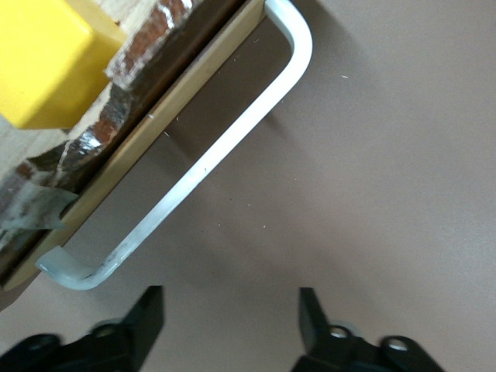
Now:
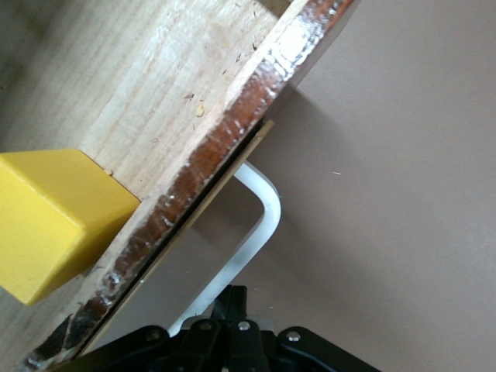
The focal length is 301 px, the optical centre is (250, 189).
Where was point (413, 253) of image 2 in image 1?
[419, 168]
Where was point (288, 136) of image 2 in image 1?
hidden
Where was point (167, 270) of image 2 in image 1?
[155, 180]
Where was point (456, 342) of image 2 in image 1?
[456, 268]
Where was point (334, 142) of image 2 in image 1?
[343, 39]
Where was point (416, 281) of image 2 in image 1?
[420, 200]
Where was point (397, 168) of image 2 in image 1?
[409, 72]
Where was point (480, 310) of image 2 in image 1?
[484, 233]
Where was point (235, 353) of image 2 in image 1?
on the gripper
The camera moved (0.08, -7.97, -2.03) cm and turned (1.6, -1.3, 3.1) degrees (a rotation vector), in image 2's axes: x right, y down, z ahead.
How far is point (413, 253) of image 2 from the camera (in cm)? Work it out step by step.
In image 1: (419, 168)
Lens distortion: small
Corrected for the turn = (419, 168) rotated by (-1.6, 1.3, -3.1) degrees = (427, 167)
Parallax in y = 167 − 253 = -86 px
Pixels from centre = 167 − 189 = -22 px
Depth = (focal length × move down − pixels from centre × move ahead) ÷ parallax = (301 × (-7.97) − (-22) × (-2.03)) ÷ (-86) = (-2398.97 − 44.66) ÷ (-86) = -2443.63 ÷ (-86) = 28.4 cm
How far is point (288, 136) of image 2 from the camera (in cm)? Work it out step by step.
In image 1: hidden, so can't triangulate
Estimated depth ≈ 27.4 cm
